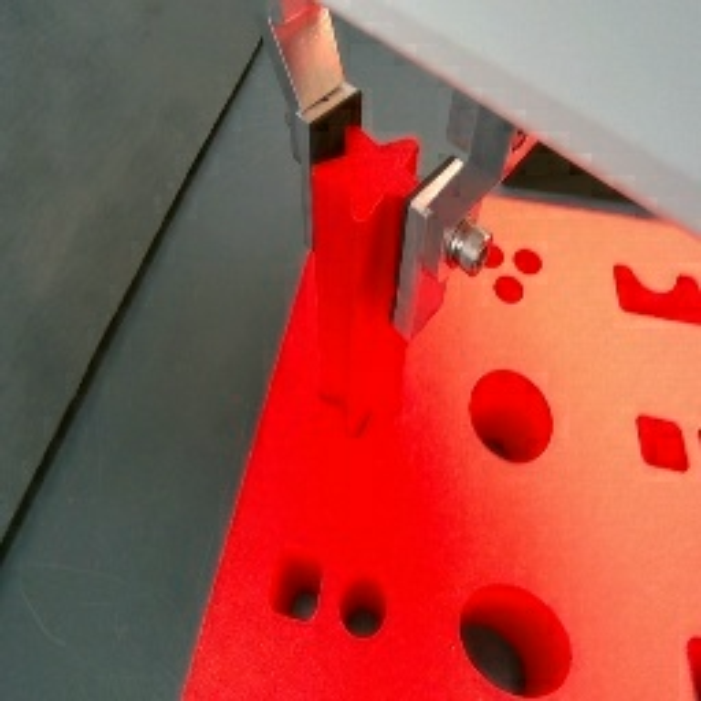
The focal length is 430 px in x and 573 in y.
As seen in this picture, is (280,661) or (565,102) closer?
(565,102)

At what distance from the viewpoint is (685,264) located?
22.5 centimetres

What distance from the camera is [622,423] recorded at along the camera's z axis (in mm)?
185

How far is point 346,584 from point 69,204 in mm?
249

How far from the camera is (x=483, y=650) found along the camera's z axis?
0.602 ft

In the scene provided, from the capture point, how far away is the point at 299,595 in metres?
0.182

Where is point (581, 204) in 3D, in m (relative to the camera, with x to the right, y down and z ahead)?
(0.182, -0.085, 0.324)

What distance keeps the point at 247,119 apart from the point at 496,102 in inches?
14.34

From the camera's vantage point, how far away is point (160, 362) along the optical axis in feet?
0.897

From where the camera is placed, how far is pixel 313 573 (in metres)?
0.172

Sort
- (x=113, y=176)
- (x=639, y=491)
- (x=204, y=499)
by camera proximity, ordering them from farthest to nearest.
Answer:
(x=113, y=176) > (x=204, y=499) > (x=639, y=491)

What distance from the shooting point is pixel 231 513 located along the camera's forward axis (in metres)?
0.227

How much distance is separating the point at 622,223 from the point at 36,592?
0.345m

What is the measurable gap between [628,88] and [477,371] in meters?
0.145

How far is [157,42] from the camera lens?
346 mm

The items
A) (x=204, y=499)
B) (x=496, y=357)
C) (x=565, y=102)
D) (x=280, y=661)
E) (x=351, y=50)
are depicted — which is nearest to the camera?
(x=565, y=102)

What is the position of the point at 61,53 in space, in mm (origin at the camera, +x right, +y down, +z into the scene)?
(-186, -150, 282)

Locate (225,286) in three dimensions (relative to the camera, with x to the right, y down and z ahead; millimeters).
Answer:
(-82, -35, 301)

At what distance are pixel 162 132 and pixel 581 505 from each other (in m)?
0.341

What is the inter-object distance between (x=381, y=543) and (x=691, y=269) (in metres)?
0.198

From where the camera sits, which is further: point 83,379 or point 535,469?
point 83,379

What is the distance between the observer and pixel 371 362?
0.507 feet

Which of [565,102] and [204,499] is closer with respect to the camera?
[565,102]
